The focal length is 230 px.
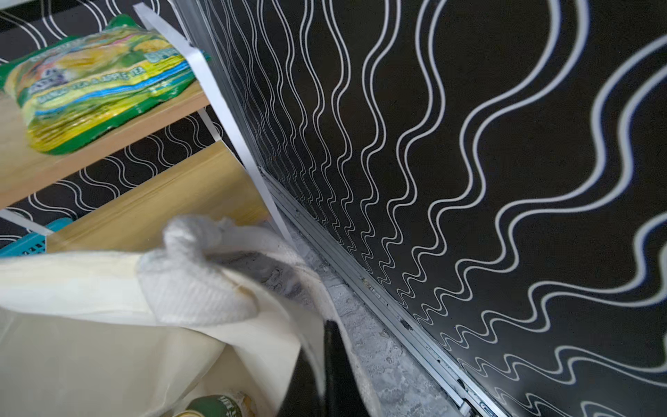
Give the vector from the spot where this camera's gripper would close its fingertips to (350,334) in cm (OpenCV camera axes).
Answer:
(4.8, 15.2, 28.8)

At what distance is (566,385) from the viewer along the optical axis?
18.9 cm

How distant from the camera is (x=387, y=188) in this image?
23.5 centimetres

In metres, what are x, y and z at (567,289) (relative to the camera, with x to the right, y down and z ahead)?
(0.150, 0.050, 0.141)

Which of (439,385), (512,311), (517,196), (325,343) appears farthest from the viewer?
(439,385)

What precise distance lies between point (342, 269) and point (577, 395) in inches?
12.42

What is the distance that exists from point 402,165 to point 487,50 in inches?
3.84

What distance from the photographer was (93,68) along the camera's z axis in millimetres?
172

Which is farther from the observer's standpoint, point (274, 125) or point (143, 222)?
point (274, 125)

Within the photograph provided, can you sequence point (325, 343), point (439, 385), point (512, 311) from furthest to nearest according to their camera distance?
point (439, 385)
point (512, 311)
point (325, 343)

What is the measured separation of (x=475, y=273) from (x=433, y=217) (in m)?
0.06

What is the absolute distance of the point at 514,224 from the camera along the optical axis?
0.15 metres

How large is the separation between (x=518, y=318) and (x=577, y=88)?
0.566ft

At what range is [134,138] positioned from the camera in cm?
18.1

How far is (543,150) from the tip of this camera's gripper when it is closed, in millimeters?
133

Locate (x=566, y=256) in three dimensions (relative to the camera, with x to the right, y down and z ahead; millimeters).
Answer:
(139, 29, 131)

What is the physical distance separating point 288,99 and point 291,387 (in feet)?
0.99

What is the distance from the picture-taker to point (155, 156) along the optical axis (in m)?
0.51

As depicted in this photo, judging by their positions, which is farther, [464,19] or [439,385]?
[439,385]

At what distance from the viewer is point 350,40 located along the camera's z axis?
17.0cm

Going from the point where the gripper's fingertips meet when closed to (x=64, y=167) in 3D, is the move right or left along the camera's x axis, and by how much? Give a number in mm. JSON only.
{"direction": "left", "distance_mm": 182}

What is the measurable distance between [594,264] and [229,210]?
35.4 centimetres

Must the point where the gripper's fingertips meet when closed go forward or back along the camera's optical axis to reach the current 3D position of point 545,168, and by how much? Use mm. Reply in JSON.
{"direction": "forward", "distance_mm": 22}

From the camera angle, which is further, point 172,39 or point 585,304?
point 172,39

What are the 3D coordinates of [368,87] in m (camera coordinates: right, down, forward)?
(0.036, -0.084, 0.182)

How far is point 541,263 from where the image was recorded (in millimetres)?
145

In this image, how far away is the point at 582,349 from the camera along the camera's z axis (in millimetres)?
156
